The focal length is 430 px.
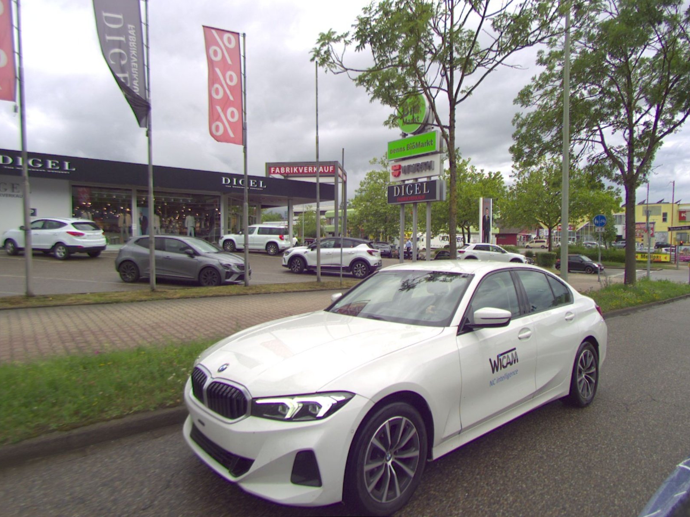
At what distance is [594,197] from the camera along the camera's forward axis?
145 feet

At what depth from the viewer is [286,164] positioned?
27214 millimetres

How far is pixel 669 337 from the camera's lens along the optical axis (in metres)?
7.71

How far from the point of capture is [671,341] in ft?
24.3

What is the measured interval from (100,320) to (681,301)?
16.5m

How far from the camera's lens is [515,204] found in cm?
4749

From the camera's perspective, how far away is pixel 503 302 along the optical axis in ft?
13.1

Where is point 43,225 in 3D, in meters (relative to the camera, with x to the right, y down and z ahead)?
(-12.68, -1.33, 18.09)

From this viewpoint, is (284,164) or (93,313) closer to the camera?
(93,313)

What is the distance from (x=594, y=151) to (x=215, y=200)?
2422 cm

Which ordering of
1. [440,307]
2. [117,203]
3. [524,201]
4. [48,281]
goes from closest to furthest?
[440,307] → [48,281] → [117,203] → [524,201]

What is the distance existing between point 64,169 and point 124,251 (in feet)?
34.4

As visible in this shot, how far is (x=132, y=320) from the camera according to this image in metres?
7.60

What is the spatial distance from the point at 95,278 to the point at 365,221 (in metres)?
36.7

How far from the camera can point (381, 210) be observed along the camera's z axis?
47.7m

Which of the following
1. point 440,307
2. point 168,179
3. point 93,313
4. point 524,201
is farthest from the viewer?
point 524,201

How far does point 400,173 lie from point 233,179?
10.5 meters

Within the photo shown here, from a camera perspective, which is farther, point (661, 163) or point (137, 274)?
point (661, 163)

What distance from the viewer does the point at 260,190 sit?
26256 mm

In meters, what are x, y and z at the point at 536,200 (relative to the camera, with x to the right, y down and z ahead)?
(21.06, -6.13, 46.89)

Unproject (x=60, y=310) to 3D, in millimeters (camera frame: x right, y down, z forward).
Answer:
(-5497, 974, 8328)

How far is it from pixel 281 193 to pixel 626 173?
18.6 metres

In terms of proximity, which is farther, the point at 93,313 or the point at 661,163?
the point at 661,163
